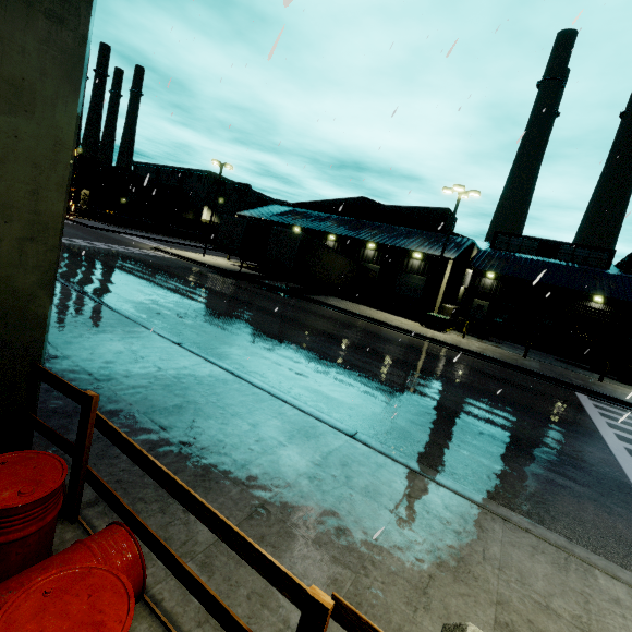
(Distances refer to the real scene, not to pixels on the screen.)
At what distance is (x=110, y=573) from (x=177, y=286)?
17.4 metres

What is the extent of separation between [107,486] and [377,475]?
3.75 m

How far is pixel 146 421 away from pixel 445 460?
18.2ft

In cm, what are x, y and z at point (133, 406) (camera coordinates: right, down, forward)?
(-290, 144, 553)

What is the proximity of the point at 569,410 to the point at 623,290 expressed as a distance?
22.5 m

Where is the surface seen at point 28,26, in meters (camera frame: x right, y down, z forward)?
(-2.38, -2.40, 2.78)

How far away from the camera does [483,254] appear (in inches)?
1409

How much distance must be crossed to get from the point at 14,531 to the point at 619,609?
6017 mm

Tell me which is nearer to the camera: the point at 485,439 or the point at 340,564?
the point at 340,564

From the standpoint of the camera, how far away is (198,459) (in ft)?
15.5

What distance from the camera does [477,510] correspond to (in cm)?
523

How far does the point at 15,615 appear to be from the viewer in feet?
5.80

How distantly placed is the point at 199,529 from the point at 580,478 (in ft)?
26.9

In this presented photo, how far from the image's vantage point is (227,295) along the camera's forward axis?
18.9 metres

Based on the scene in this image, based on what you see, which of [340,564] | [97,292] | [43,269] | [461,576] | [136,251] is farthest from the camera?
[136,251]

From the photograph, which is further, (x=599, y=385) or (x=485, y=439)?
(x=599, y=385)

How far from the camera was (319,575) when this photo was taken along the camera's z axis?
3501 mm

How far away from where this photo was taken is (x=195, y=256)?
114ft

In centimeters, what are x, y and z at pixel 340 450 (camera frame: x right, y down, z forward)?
(40, 222, 586)

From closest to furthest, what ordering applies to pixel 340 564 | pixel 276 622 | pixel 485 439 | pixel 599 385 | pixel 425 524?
1. pixel 276 622
2. pixel 340 564
3. pixel 425 524
4. pixel 485 439
5. pixel 599 385

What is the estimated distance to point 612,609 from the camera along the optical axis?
4.07 metres

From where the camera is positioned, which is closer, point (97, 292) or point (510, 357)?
point (97, 292)

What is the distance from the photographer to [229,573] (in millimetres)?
3273
